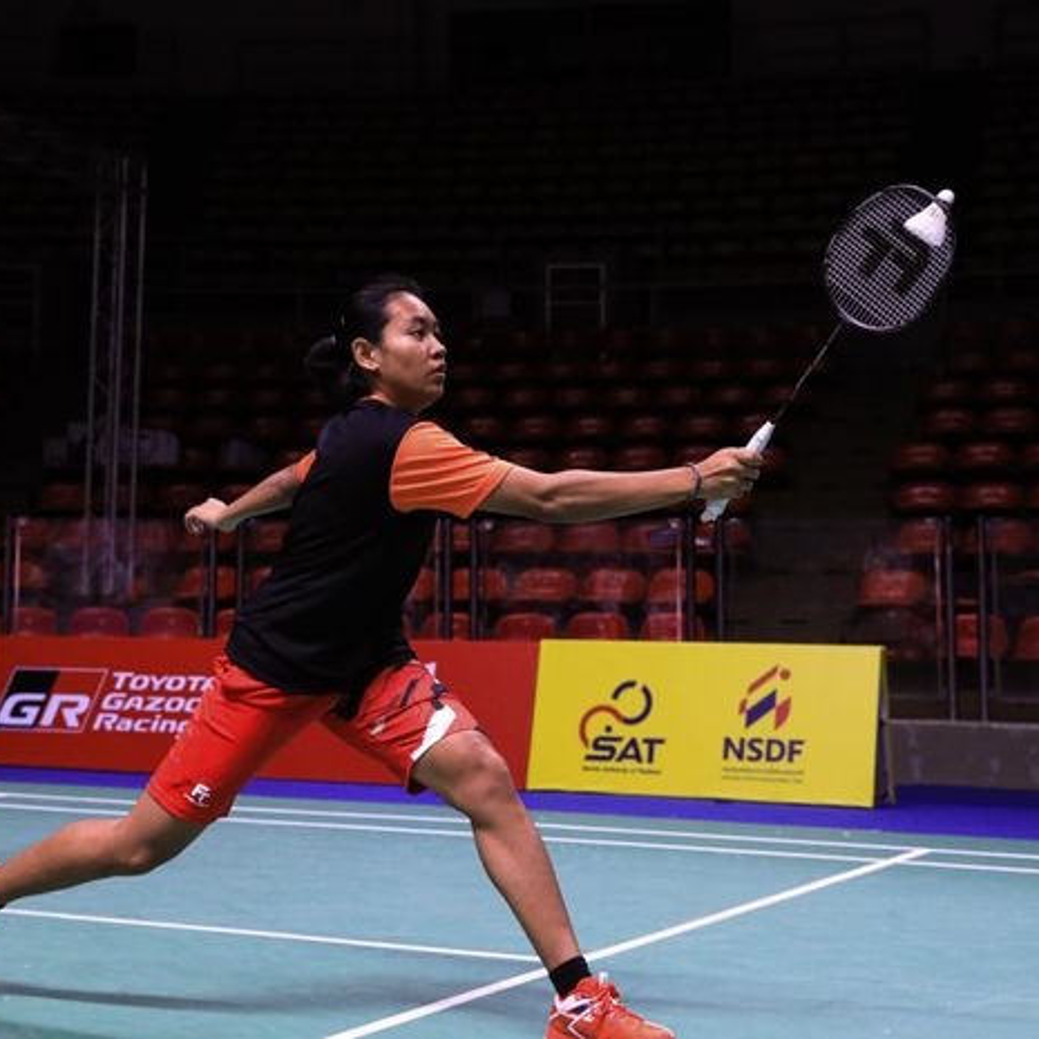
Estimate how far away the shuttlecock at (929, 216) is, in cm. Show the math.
Edges: (908, 232), (954, 193)
True span: about 15.6 cm
Span in the image = sqrt((954 - 908)^2 + (232 - 193)^2) = 60 px
Focal length: about 1880 px
Depth = focal length * true span / span in the image = 1880 * 15.6 / 60 = 488.8 cm
